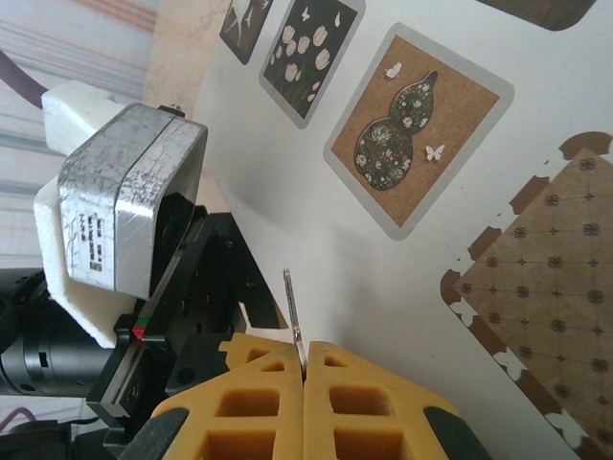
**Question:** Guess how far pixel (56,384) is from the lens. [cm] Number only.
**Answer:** 14.8

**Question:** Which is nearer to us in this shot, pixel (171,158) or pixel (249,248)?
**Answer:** pixel (171,158)

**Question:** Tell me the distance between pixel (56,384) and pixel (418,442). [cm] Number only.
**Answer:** 15.1

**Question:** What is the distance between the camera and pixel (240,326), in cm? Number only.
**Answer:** 18.5

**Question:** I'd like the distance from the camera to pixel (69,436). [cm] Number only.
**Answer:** 39.9

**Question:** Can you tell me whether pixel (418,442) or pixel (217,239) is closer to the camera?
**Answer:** pixel (418,442)

